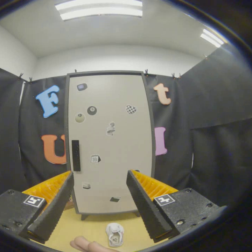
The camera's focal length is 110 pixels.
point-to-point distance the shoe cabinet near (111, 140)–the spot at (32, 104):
1081mm
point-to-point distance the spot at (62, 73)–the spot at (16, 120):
1104mm
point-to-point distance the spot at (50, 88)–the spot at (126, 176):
1178mm
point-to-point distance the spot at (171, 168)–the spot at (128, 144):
964mm
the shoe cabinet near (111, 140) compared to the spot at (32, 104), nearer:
the shoe cabinet near (111, 140)
